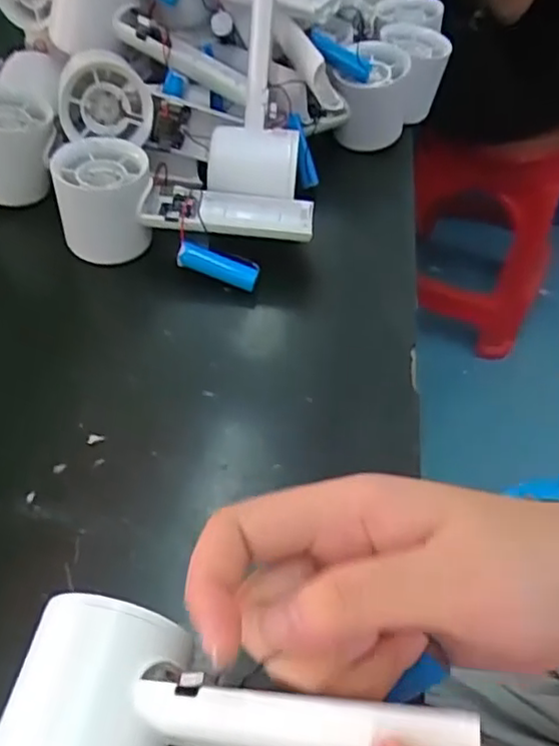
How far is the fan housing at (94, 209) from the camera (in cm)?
42.2
